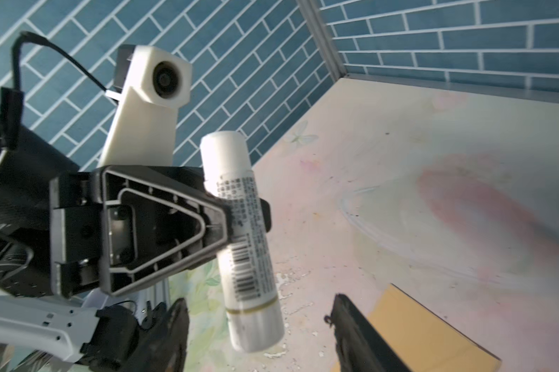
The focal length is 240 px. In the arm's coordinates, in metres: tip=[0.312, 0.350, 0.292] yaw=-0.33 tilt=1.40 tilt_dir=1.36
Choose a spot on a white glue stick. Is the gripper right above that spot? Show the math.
White glue stick: at (242, 229)
Going straight down, the gripper lands at: (271, 320)
Offset right in the image ~ 0.003 m
Offset up in the image ~ 0.026 m
Image right, in the arm's axes = (cos(yaw), sin(yaw)) = (cos(-0.33), sin(-0.33)) = (0.946, -0.324)
Image up, in the arm's axes = (-sin(yaw), cos(yaw)) = (0.324, 0.946)
Move = offset right * image right + offset up * image up = 0.003 * (0.946, -0.324) + 0.026 * (0.324, 0.946) = (0.011, 0.024) m
Goal = tip + move = (0.312, 0.350) + (0.011, 0.024) = (0.323, 0.374) m
Distance to move = sqrt(0.011**2 + 0.024**2) = 0.026 m
Lined up (within 0.02 m)? 0.026 >= 0.02, so no
